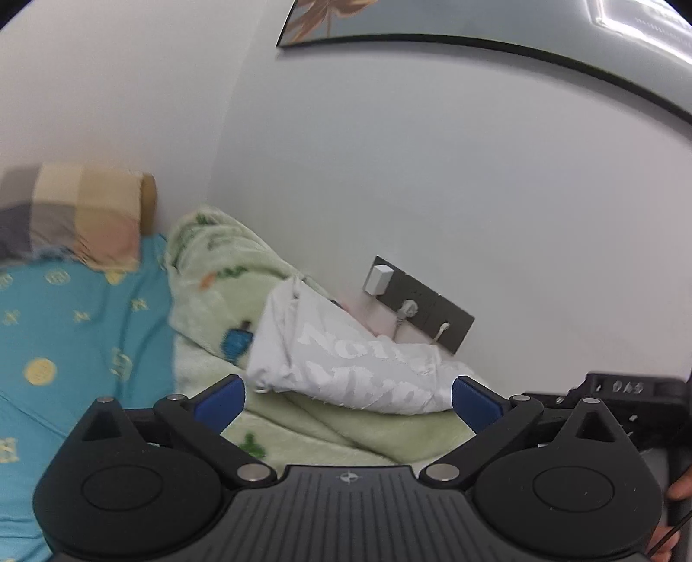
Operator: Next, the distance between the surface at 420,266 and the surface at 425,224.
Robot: 0.085 metres
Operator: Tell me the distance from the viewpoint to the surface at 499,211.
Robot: 0.500 metres
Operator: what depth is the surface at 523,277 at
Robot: 0.484 metres
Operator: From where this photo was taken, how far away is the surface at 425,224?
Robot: 0.606 metres
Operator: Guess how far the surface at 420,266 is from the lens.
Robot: 0.629 metres
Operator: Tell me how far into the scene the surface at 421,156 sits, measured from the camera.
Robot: 0.592 metres
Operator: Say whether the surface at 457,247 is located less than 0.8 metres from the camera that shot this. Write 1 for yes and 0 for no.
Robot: 1
